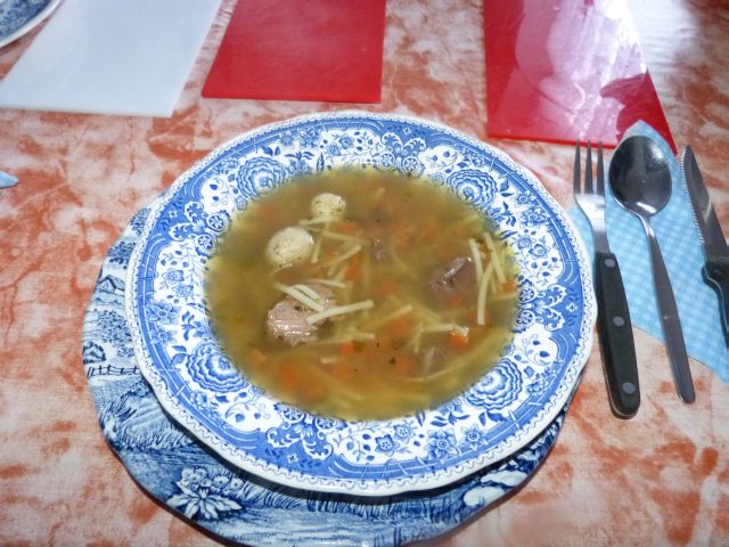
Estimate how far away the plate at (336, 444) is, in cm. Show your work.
Endpoints: (126, 303), (595, 303)
Real span ≈ 25.0 cm
Apparent span = 595 - 126 = 469 px
Focal length ≈ 530 px
Distance from the camera = focal length * real span / apparent span = 530 * 25.0 / 469 = 28.3 cm
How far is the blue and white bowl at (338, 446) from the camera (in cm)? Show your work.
Endpoints: (126, 304), (596, 304)
Real span ≈ 25.0 cm
Apparent span = 596 - 126 = 470 px
Distance from the camera = focal length * real span / apparent span = 530 * 25.0 / 470 = 28.2 cm
